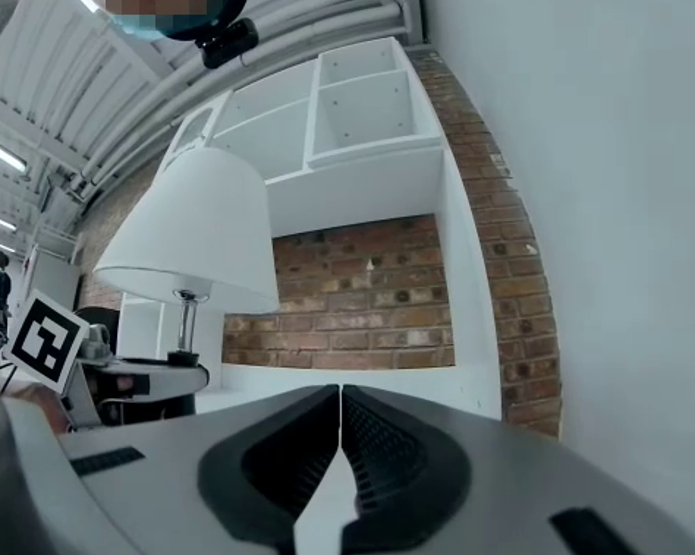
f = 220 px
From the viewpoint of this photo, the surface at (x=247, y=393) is 579 mm away.
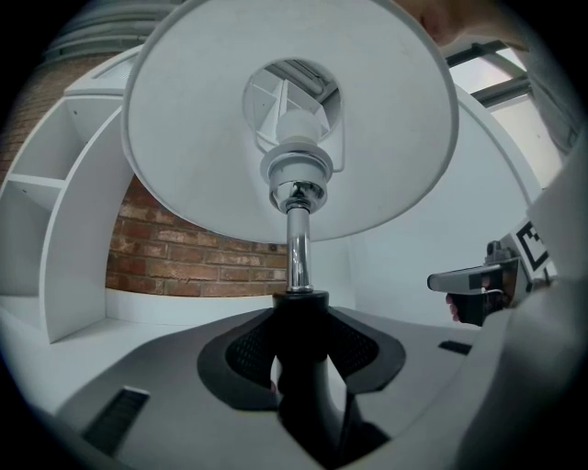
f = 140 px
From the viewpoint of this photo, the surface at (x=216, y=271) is 448 mm away.
